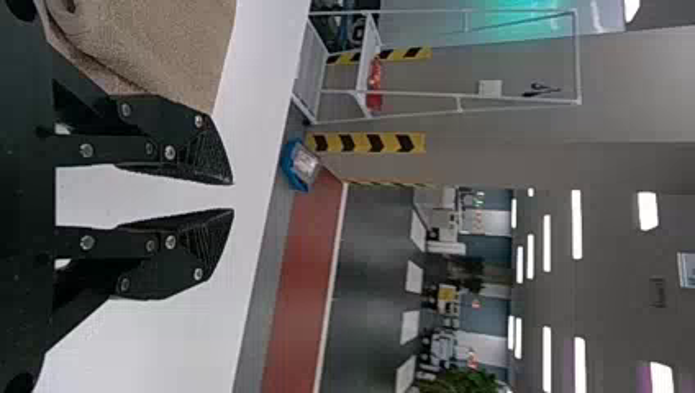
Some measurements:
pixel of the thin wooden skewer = not in this picture
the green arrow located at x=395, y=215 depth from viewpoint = green arrow not visible
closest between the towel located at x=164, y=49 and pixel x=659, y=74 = the towel located at x=164, y=49
